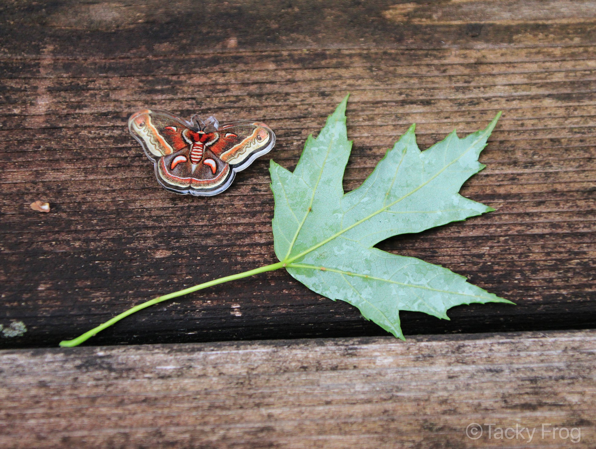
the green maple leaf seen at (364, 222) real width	2.8 inches
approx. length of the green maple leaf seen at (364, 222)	5.5 inches
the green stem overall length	2.7 inches
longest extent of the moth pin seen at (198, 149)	1.7 inches
